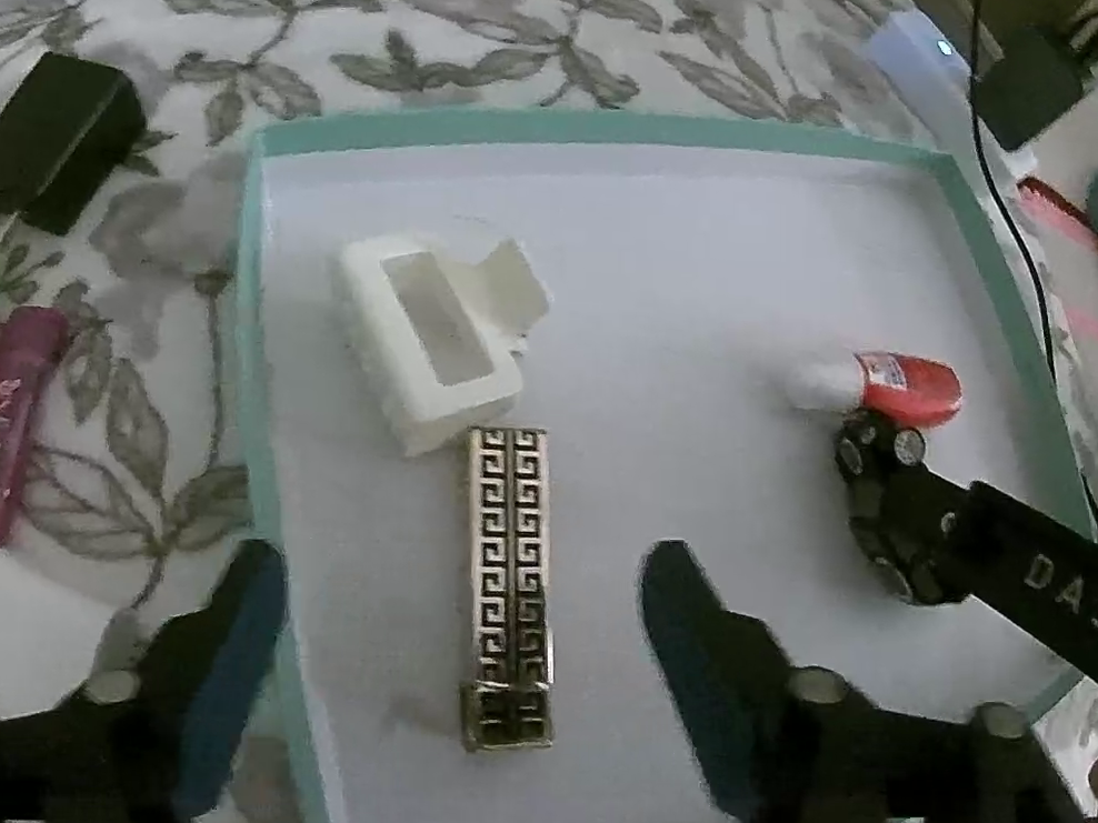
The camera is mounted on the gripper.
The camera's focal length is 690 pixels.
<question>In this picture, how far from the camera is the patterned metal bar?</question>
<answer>~0.163 metres.</answer>
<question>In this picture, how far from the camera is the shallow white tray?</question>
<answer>~0.211 metres.</answer>
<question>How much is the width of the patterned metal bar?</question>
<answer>~0.018 metres.</answer>
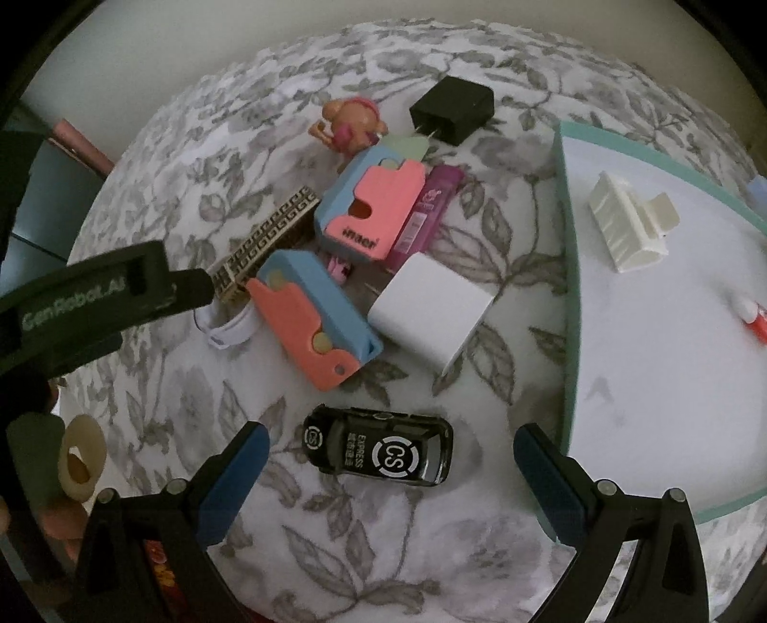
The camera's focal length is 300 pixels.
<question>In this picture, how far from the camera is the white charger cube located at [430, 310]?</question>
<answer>~0.119 metres.</answer>
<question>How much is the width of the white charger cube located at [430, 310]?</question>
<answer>~0.040 metres.</answer>
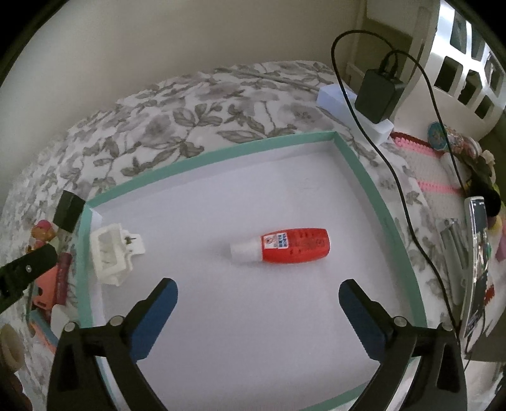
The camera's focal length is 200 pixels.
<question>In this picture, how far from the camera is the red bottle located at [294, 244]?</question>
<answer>~0.135 metres.</answer>
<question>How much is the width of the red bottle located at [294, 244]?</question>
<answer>~0.023 metres.</answer>
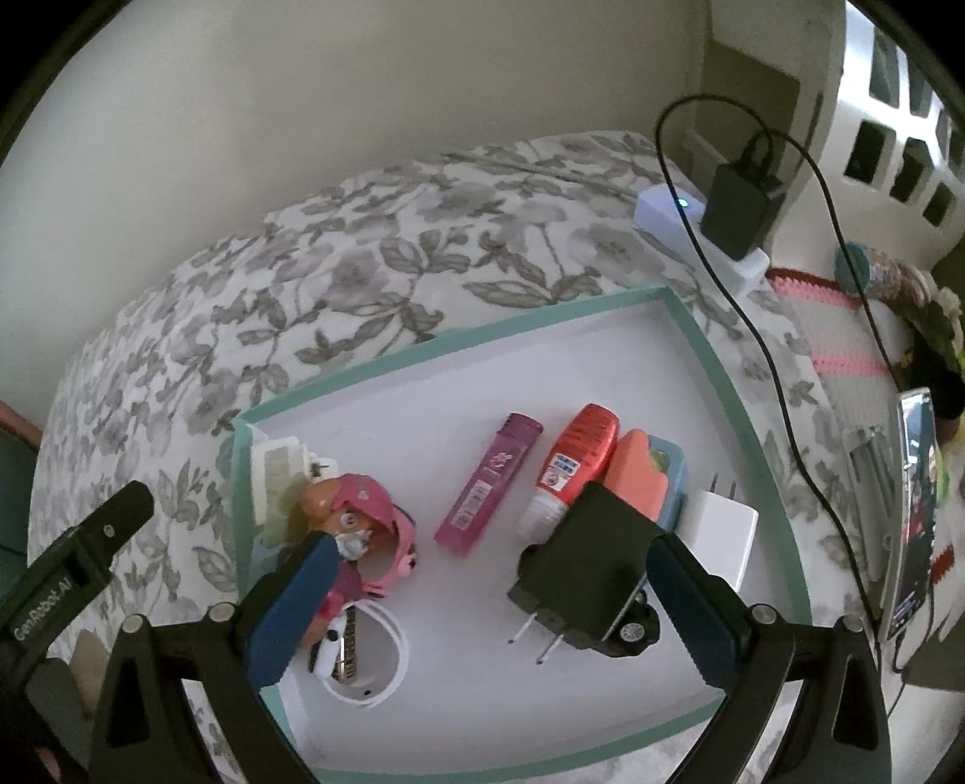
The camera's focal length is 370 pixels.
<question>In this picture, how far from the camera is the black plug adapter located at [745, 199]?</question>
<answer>~0.155 metres.</answer>
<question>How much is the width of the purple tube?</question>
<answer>~0.019 metres.</answer>
